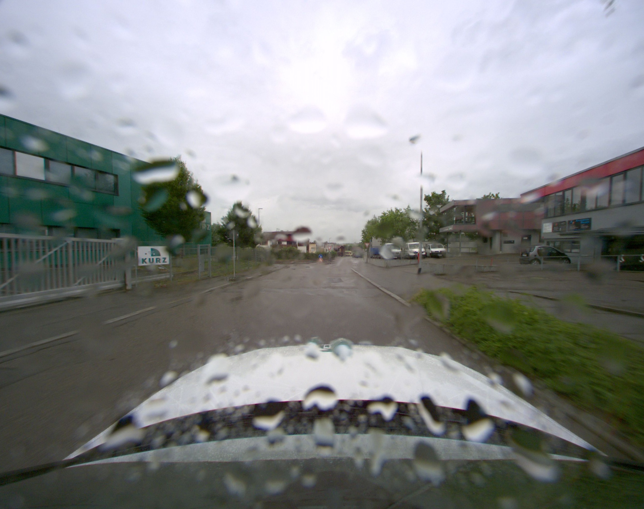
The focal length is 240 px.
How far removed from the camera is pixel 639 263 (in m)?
13.3

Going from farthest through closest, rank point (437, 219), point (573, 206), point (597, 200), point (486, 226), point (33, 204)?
point (437, 219)
point (486, 226)
point (573, 206)
point (597, 200)
point (33, 204)

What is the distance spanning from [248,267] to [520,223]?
31.2 metres

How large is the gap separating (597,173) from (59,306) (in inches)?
1090

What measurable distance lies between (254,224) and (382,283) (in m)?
21.2

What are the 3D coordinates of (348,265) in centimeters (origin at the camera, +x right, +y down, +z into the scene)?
(279, 161, 3073)

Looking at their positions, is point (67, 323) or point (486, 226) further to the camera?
point (486, 226)

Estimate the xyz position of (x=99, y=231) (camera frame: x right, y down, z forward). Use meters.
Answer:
(-18.84, -1.78, 19.95)

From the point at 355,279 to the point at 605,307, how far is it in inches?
417

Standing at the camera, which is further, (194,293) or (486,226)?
(486,226)

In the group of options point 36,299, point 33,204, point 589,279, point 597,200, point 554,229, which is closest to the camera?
point 36,299

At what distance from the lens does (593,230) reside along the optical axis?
13305mm

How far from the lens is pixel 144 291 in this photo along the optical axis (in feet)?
32.8

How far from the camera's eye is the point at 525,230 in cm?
2873

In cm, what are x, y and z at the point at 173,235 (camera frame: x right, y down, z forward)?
(-1123, -129, 1772)

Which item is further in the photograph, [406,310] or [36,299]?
[36,299]

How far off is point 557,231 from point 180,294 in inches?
1046

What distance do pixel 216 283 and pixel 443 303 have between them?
11566 millimetres

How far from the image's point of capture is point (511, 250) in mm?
29193

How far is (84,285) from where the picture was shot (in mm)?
8715

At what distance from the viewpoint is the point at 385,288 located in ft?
33.7

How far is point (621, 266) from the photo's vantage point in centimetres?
1350

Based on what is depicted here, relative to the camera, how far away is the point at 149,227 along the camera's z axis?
20445mm
